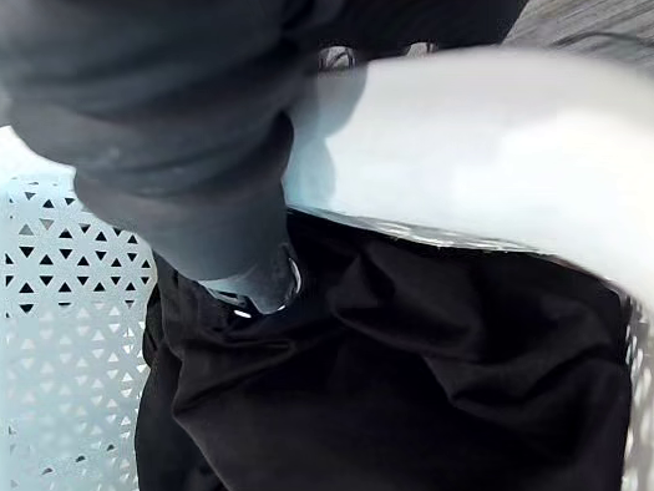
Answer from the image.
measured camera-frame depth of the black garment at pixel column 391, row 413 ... 11 centimetres
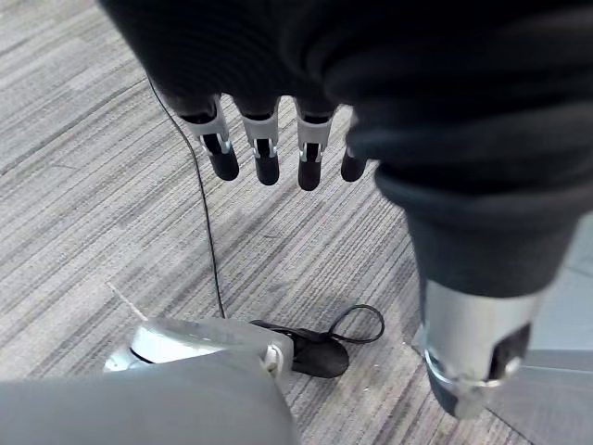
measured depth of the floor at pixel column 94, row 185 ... 56 centimetres
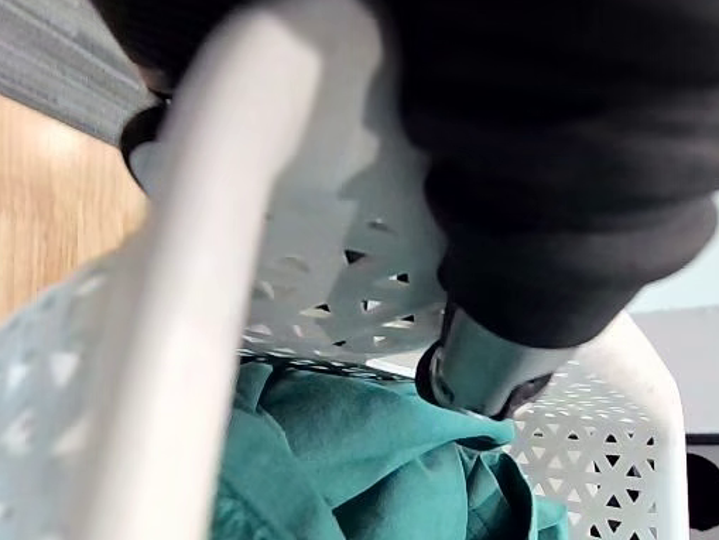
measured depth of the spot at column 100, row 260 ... 6 centimetres
